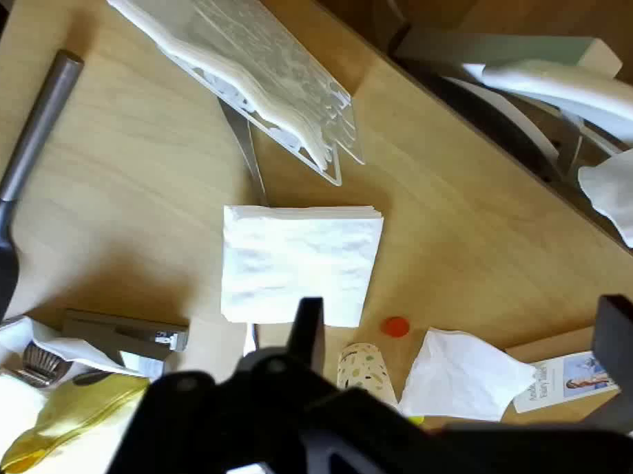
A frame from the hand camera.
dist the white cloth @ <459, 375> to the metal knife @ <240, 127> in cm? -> 45.8cm
